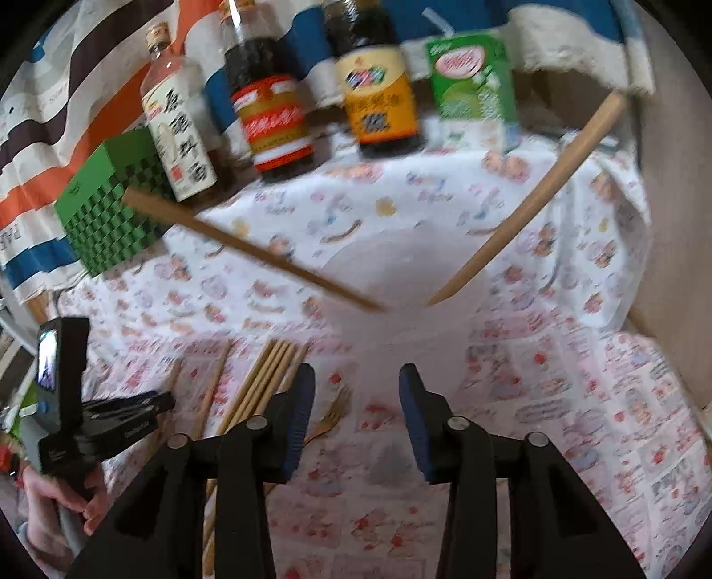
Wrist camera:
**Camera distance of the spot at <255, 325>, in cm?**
31.2 centimeters

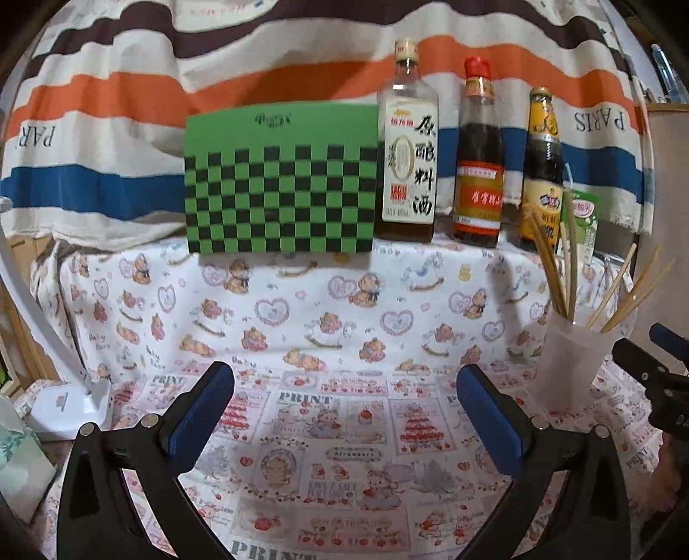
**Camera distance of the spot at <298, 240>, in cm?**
22.4 centimeters

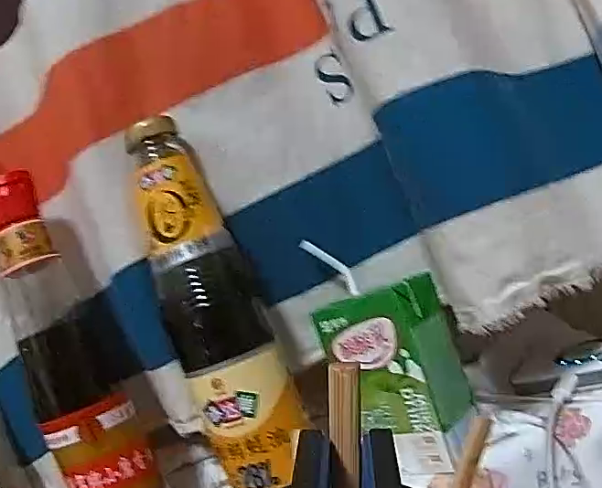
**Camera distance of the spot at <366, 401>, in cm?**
31.0 centimeters

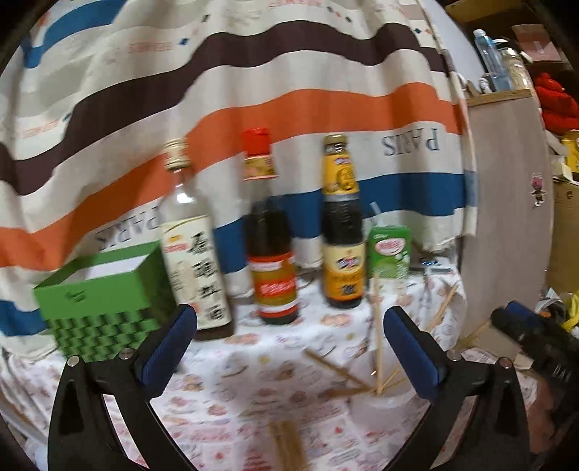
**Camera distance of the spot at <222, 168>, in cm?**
25.4 centimeters

